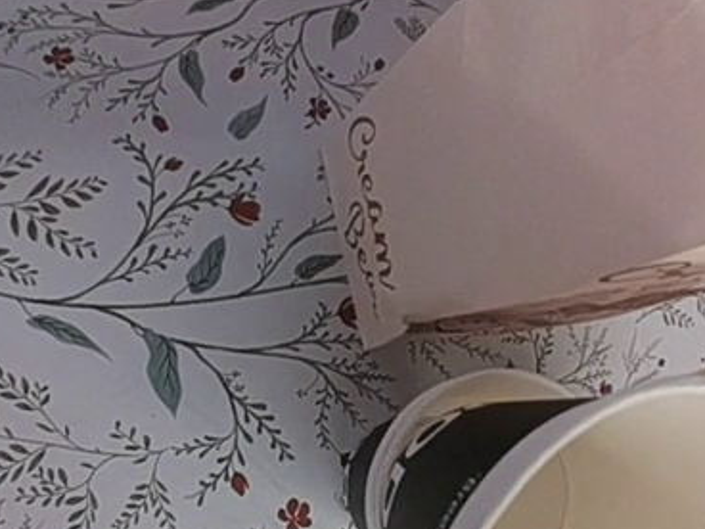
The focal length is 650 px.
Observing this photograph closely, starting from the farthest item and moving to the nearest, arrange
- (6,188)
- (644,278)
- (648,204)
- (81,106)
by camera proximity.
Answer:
(81,106), (6,188), (644,278), (648,204)

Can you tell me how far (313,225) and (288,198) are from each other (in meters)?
0.019

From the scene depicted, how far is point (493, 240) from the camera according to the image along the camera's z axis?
21.5 centimetres

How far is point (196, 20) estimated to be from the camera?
33.9 cm

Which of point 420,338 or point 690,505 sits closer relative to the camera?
point 690,505

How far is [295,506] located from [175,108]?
8.08 inches

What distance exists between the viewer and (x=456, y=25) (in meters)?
0.222

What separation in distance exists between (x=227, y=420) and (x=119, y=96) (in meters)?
0.169

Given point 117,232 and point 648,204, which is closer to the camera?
point 648,204

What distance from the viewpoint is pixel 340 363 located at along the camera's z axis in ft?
1.048

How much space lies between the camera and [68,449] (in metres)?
0.261

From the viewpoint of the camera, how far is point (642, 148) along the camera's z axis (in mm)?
154

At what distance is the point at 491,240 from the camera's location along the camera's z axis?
0.216 meters

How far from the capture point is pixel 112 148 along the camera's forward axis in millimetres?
304

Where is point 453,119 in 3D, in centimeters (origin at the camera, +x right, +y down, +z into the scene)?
(3.5, -5.2, 22.8)

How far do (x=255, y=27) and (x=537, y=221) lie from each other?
0.227 metres

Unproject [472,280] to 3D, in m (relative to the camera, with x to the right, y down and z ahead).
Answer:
(0.042, 0.006, 0.228)

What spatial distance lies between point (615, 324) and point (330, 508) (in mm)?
221

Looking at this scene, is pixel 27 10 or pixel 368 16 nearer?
pixel 27 10

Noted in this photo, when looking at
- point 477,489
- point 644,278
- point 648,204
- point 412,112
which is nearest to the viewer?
point 477,489

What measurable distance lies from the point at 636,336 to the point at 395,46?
0.243 metres

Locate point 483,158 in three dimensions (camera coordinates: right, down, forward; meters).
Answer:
(0.044, -0.036, 0.215)

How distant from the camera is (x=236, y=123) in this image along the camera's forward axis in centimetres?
33.2
